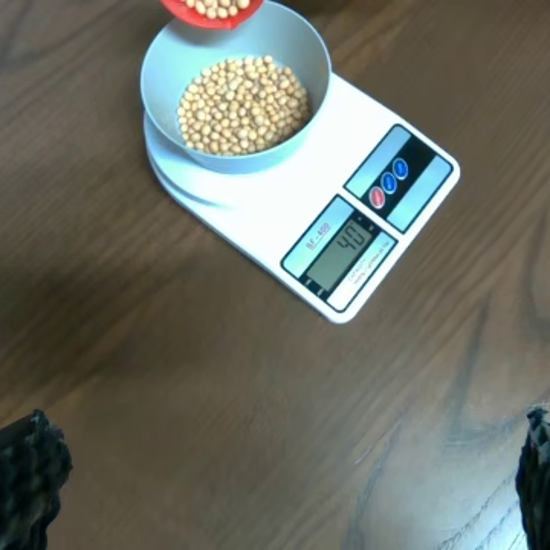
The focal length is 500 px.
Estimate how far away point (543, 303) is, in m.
0.35
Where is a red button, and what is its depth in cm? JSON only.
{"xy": [378, 199], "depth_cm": 35.3}
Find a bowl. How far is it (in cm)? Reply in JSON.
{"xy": [277, 35], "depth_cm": 33.9}
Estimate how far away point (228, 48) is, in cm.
35.2
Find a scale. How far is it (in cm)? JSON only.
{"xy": [324, 216], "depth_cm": 34.7}
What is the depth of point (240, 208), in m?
0.34
